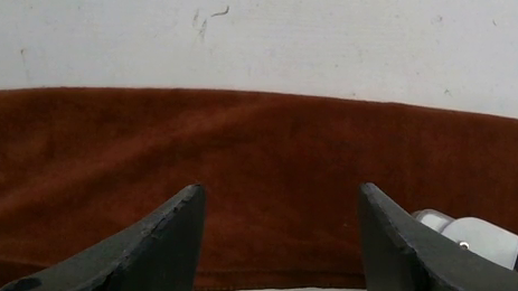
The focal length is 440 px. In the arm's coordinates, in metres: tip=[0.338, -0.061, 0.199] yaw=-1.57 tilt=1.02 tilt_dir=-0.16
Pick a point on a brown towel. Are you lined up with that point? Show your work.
Brown towel: pixel (76, 161)
Spot straight below the gripper: (231, 188)
Error right in the picture ≈ -0.105 m
Error up in the picture ≈ 0.018 m
Picture right, in the arm's axes = (cos(yaw), sin(yaw)) = (cos(-1.57), sin(-1.57)) = (0.001, -1.000)
Picture up, in the arm's axes = (-sin(yaw), cos(yaw)) = (1.000, 0.001)
Move = error right * picture right + error up * picture up = -0.105 * (0.001, -1.000) + 0.018 * (1.000, 0.001) = (0.018, 0.105) m
Goal = tip + move = (0.338, -0.061) + (0.018, 0.105) = (0.356, 0.044) m
Distance to move = sqrt(0.018^2 + 0.105^2) = 0.107 m
Lined up (within 0.02 m)? 0.107 >= 0.02, so no
